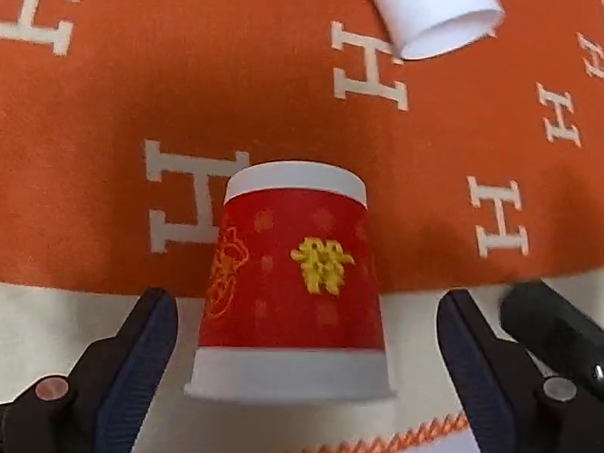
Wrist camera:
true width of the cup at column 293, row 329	5.7 cm
